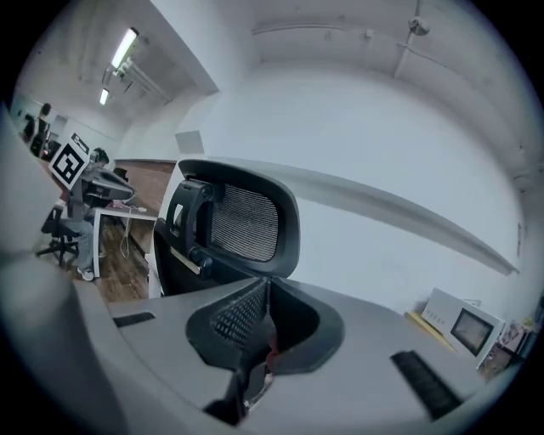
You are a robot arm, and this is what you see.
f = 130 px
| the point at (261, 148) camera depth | 91 centimetres |
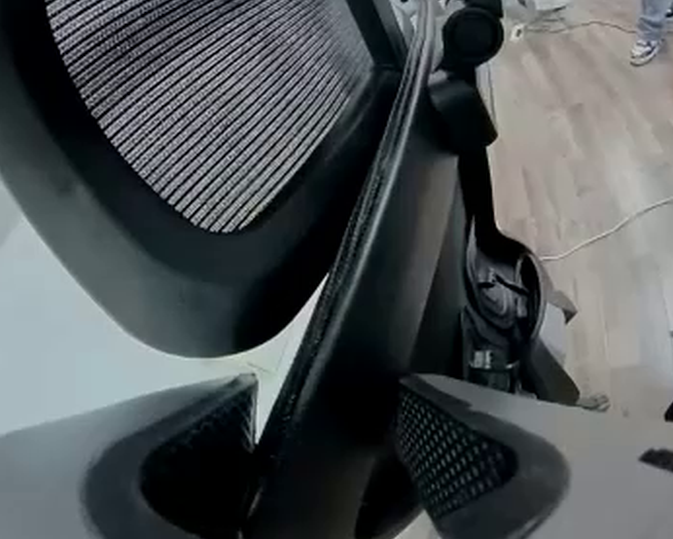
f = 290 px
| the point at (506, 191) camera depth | 120 centimetres |
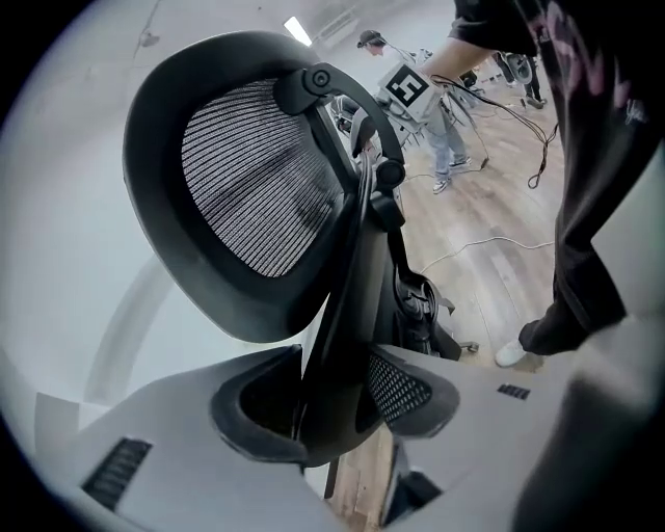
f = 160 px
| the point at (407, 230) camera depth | 144 centimetres |
